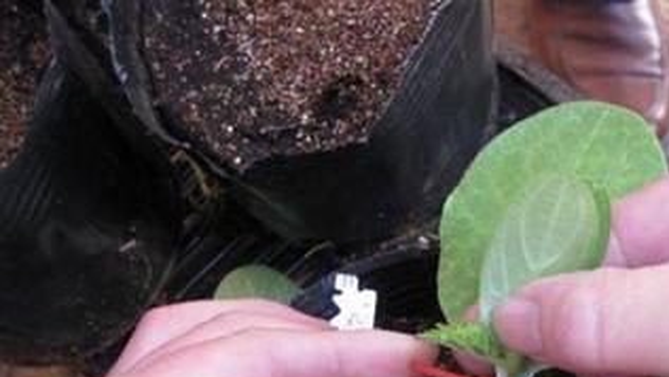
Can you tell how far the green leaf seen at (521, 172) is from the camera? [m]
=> It's 0.449 metres away.
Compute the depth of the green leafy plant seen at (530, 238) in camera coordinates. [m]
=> I'd say 0.423 metres.
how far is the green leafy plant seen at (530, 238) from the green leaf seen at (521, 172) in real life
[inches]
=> Best guess: 1.2 inches.
